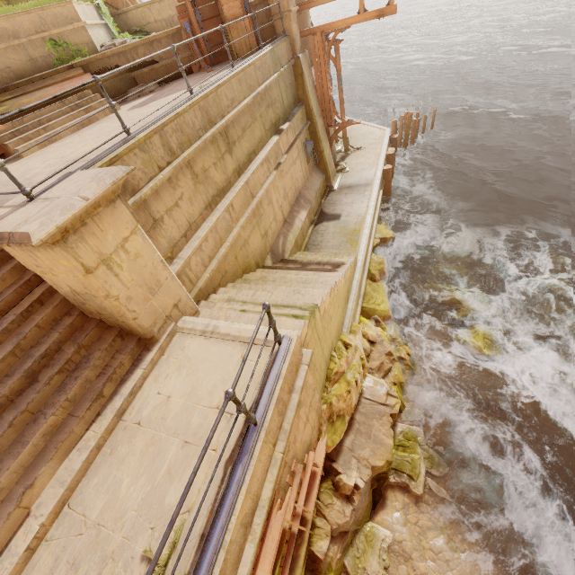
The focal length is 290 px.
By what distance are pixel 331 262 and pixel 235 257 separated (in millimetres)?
3090

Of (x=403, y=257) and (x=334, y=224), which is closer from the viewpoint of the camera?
(x=334, y=224)

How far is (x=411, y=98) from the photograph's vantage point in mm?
26484

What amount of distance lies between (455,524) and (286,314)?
598 cm

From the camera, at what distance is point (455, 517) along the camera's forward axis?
6.34 metres

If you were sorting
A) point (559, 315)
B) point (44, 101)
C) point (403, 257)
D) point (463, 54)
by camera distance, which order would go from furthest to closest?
point (463, 54)
point (403, 257)
point (559, 315)
point (44, 101)

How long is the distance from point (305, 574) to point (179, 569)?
399 cm

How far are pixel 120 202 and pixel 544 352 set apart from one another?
36.6 feet

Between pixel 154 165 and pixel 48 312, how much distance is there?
304cm

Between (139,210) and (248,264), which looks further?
(248,264)

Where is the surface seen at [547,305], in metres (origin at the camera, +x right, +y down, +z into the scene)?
(8.37, 0.56, 9.25)

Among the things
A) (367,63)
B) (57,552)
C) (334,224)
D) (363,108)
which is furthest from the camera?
(367,63)

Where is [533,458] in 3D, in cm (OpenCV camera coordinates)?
(588, 410, 688)

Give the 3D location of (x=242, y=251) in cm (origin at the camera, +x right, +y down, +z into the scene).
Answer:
(-126, -101, 798)

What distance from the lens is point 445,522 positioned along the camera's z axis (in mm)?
6277

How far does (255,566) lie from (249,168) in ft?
27.4

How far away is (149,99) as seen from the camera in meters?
8.38

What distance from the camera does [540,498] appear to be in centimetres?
645

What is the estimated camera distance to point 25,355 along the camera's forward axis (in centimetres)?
425

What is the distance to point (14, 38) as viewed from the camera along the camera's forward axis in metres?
8.50

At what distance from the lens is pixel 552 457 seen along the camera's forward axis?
22.4ft

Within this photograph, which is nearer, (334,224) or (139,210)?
(139,210)

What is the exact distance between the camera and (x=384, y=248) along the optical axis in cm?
1274
